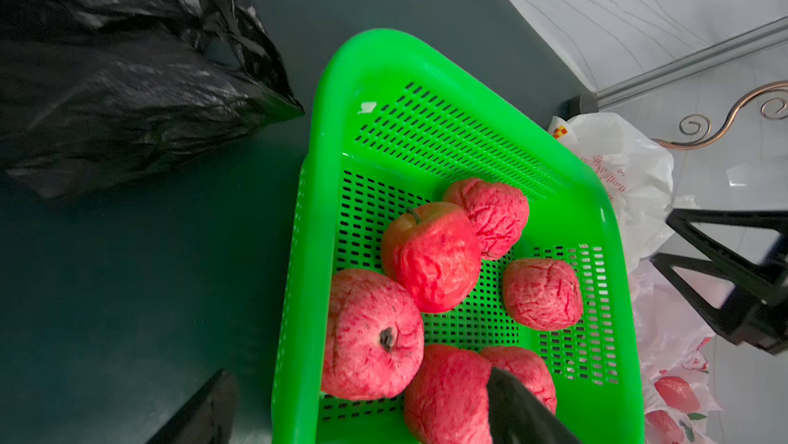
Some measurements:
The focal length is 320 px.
Operator: left shift needed to align gripper with the black plastic bag @ (x=64, y=26)? (Y/N)
Robot: Y
Operator: left shift needed to align gripper with the apple @ (x=431, y=245)? (Y/N)
Robot: N
Operator: left shift needed to align gripper with the green basket @ (x=411, y=128)? (Y/N)
Robot: N
Operator: Checking: how far is the apple @ (x=431, y=245) from my camera right now?
Robot: 21.4 cm
Operator: I want to point straight at the green basket @ (x=411, y=128). In my camera view, up or down?
Robot: up
